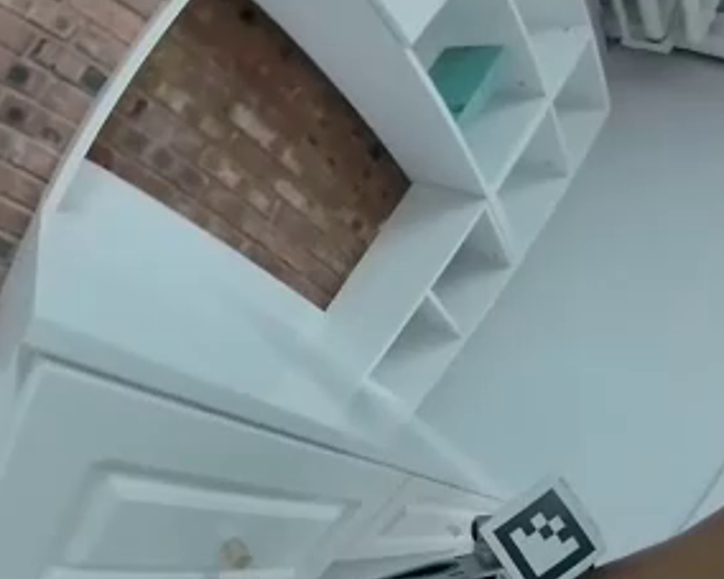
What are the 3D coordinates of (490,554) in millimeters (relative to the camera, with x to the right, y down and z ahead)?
(104, 180, 238)

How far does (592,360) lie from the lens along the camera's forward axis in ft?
3.96

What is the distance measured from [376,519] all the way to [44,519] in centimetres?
35.7

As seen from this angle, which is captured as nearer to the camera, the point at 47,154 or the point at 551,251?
the point at 47,154

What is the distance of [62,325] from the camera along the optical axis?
0.440ft

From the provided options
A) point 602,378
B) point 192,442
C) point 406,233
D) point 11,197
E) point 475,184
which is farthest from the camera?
point 602,378

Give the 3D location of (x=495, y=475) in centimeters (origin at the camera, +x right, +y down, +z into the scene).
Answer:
(45.9, 56.7, 116.8)

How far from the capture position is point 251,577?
0.963 ft

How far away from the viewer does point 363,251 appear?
1166mm

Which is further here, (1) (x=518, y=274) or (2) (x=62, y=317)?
(1) (x=518, y=274)

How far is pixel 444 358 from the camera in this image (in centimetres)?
109.7

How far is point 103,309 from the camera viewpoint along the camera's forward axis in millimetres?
183

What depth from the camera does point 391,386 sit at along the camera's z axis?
1.12 meters

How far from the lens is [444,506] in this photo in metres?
0.54

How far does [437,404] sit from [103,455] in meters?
1.33

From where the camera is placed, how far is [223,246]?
79.3 cm

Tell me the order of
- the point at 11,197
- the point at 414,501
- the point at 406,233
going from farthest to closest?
the point at 406,233 > the point at 11,197 > the point at 414,501

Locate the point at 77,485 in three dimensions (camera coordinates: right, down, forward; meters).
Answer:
(-0.151, 0.099, 0.150)

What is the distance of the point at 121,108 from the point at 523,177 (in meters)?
1.07

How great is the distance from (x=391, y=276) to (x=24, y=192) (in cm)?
80.6

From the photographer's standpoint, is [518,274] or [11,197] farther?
[518,274]

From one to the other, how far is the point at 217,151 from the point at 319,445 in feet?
2.35

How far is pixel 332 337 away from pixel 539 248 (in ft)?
3.02
